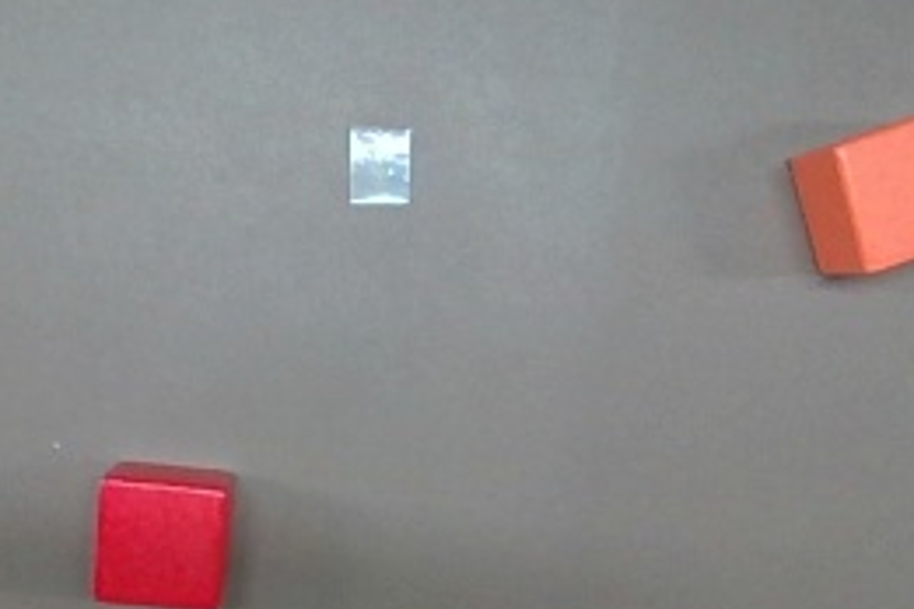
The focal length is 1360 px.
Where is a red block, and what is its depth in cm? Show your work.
Location: (166, 512)
Edge pixels: (157, 607), (170, 468)
Size in the image = sqrt((170 - 157)**2 + (607 - 468)**2) = 140 px
Physical size ~ 5.3 cm
Depth = focal length * physical size / size in the image = 1360 * 5.3 / 140 = 51.5 cm
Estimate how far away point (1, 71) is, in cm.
53.3
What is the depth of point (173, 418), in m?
0.556
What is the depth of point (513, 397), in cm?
55.6
